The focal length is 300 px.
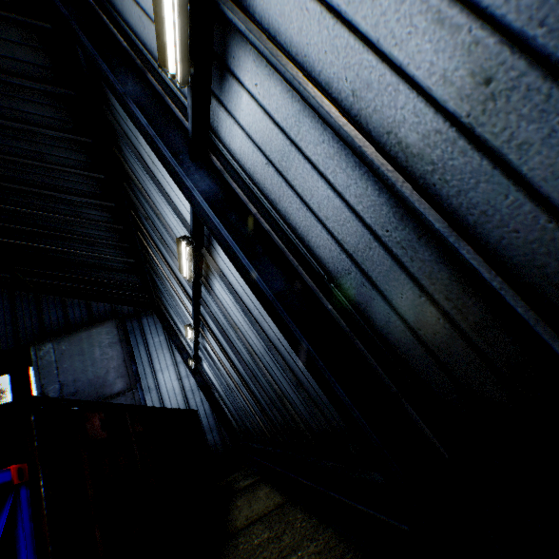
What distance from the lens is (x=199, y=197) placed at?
3.85 meters

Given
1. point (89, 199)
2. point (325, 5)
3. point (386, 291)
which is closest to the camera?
point (325, 5)

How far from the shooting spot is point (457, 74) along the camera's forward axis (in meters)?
1.63

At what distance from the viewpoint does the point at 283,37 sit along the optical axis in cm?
238

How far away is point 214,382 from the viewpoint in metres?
15.9

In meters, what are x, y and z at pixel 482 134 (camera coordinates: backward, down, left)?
(-1.67, -0.78, -1.09)

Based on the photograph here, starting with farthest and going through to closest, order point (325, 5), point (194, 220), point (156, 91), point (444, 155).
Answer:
point (194, 220) > point (156, 91) > point (325, 5) > point (444, 155)

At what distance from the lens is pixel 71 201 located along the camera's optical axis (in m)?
11.2

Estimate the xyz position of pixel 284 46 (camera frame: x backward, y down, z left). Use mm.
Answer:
(-2411, -1845, -37)

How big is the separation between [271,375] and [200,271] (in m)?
2.99

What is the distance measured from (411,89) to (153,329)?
777 inches

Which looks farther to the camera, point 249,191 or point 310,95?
point 249,191

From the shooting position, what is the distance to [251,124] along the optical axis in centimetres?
321

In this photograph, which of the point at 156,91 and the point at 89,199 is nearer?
the point at 156,91

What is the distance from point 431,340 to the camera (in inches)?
104

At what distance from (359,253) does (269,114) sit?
159 cm

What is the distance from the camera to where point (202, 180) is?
4133 mm

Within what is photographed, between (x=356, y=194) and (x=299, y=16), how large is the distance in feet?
4.35

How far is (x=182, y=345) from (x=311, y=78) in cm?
1873

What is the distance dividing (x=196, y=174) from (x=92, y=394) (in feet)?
55.6

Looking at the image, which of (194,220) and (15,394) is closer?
(194,220)

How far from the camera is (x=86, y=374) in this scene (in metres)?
16.6

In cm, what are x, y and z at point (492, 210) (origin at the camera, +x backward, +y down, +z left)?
(-180, -40, -124)
